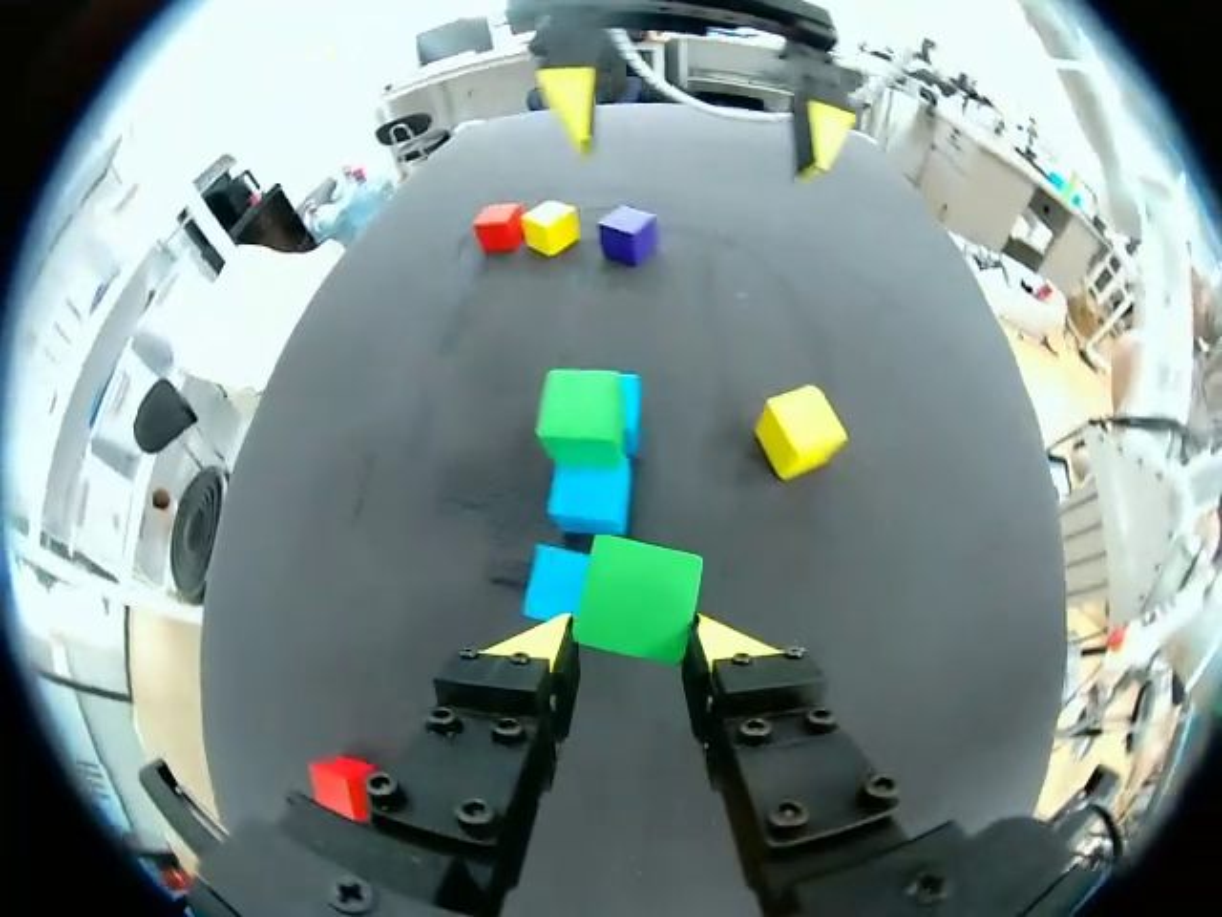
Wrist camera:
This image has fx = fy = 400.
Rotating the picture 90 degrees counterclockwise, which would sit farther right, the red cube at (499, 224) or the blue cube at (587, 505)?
The blue cube.
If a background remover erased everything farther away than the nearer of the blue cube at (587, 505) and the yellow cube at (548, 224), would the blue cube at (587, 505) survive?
Yes.
